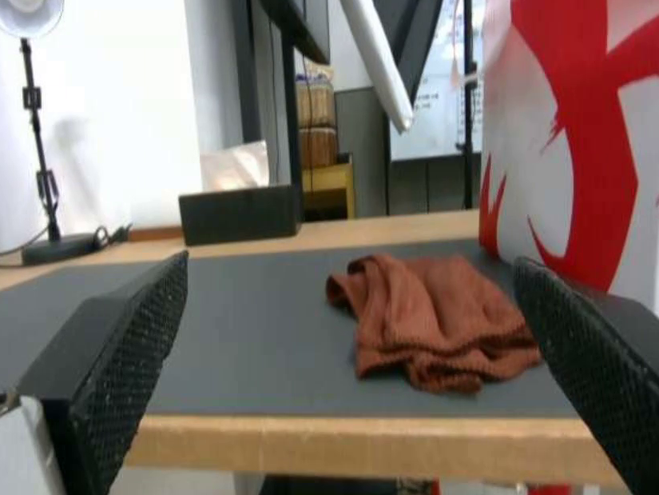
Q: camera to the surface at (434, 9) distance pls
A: I'd estimate 39.5 inches.
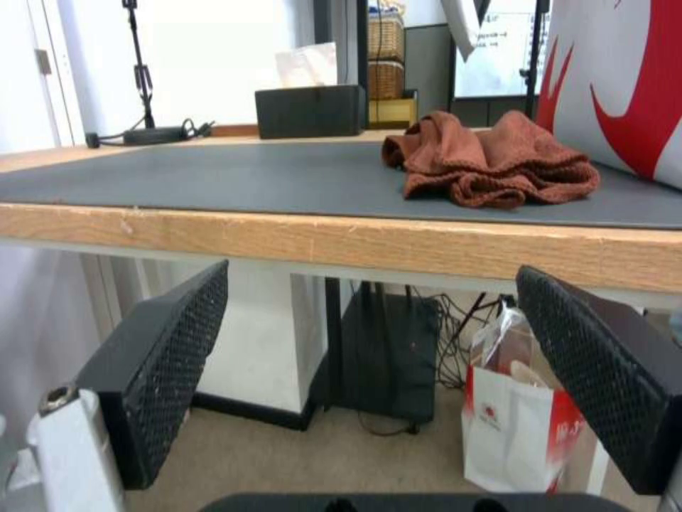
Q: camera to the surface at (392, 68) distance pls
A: I'd estimate 89.8 inches.
